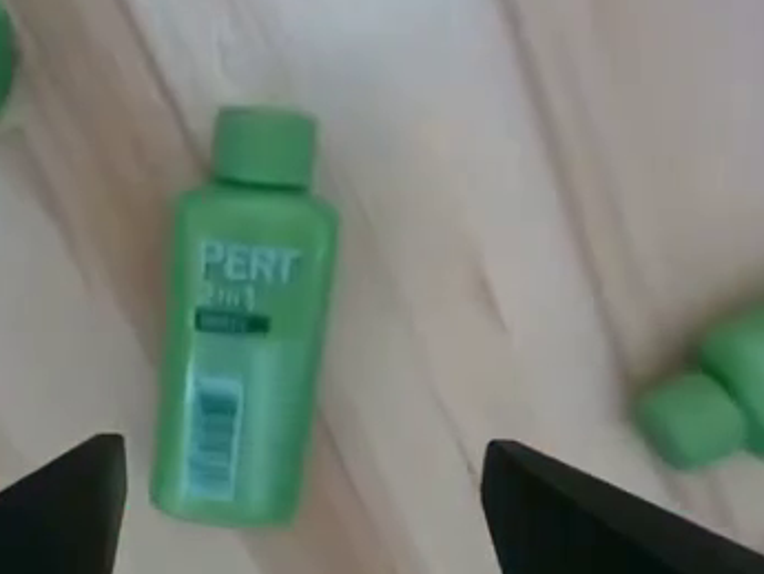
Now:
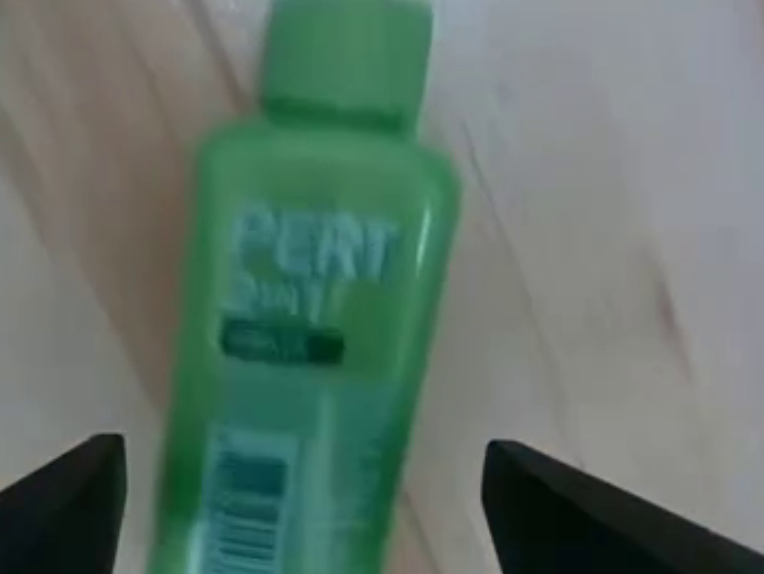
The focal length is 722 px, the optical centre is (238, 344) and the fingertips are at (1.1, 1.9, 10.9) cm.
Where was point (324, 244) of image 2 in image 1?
[253, 263]
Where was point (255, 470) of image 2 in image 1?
[217, 394]
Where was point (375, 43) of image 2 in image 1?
[283, 144]
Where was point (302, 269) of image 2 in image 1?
[241, 278]
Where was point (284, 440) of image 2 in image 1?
[235, 380]
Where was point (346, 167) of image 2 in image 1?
[267, 216]
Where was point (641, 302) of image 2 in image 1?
[466, 280]
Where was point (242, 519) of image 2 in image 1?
[211, 432]
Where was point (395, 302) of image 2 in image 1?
[300, 296]
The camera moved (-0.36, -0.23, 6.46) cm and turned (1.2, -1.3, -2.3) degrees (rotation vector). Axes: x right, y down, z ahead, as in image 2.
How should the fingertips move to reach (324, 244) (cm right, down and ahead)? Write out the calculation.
Match in image 1: (253, 263)
Lens distortion: small
With the camera's turn undone = (253, 263) rotated by (-1.2, 1.3, 2.3) degrees = (272, 279)
Disparity in x = 272 - 324 = -52 px
Pixels from centre = 272 - 238 = 34 px
Depth = (focal length * move right - pixels from centre * move ahead) / disparity = (722 * (-0.36) - 34 * 6.46) / (-52) = (-259.92 - 219.64) / (-52) = -479.56 / (-52) = 9.2 cm
Right of the camera = (x - centre x) * depth / focal length = (324 - 238) * 9.2 / 722 = 1.1 cm
Down from the camera = (y - centre y) * depth / focal length = (244 - 344) * 9.2 / 722 = -1.3 cm
From the fingertips = (right, down, depth) - fingertips = (1.1, -1.3, 9.2) - (1.1, 1.9, 10.9) = (0.0, -3.2, -1.7) cm
Would the fingertips close on that exact spot? no
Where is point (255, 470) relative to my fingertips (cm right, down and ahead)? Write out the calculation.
Match in image 1: (217, 394)
Lens distortion: small
With the camera's turn undone = (217, 394) rotated by (-1.2, 1.3, 2.3) degrees = (231, 409)
Disparity in y = 409 - 470 = -61 px
Pixels from centre = 409 - 344 = 65 px
Depth = (focal length * move down - pixels from centre * move ahead) / disparity = (722 * (-0.23) - 65 * 6.46) / (-61) = (-166.06 - 419.9) / (-61) = -585.96 / (-61) = 9.6 cm
Right of the camera = (x - centre x) * depth / focal length = (255 - 238) * 9.6 / 722 = 0.2 cm
Down from the camera = (y - centre y) * depth / focal length = (470 - 344) * 9.6 / 722 = 1.7 cm
From the fingertips = (right, down, depth) - fingertips = (0.2, 1.7, 9.6) - (1.1, 1.9, 10.9) = (-0.9, -0.2, -1.3) cm
Would the fingertips close on that exact spot? yes
